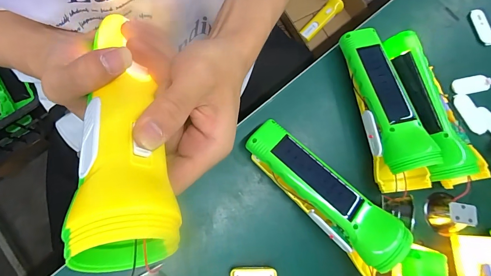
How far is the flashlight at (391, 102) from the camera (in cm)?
31.7
